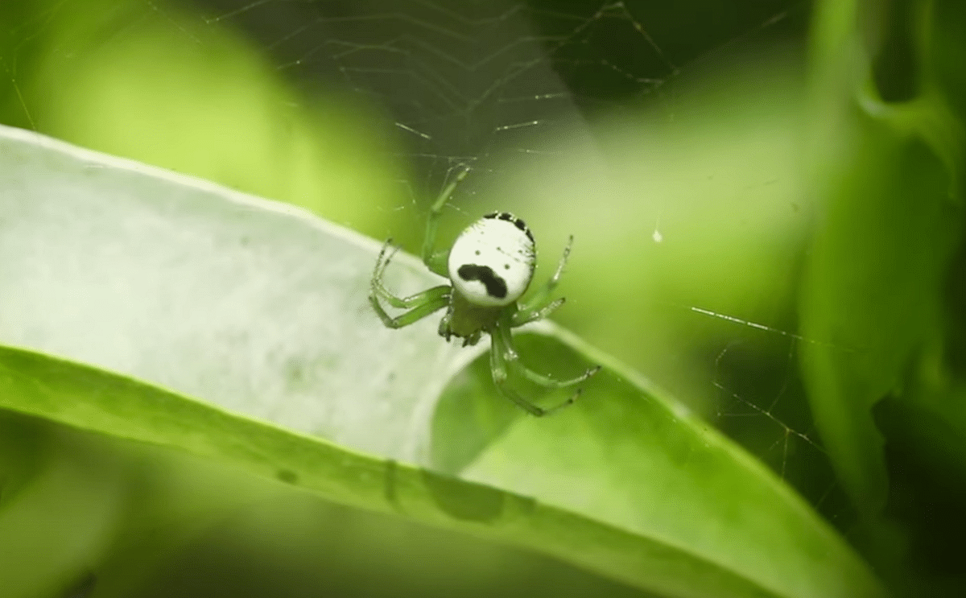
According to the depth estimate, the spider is 6.9 centimetres from the camera.
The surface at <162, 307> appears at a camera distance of 6.2 centimetres.
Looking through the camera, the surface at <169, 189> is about 6.1 centimetres away.
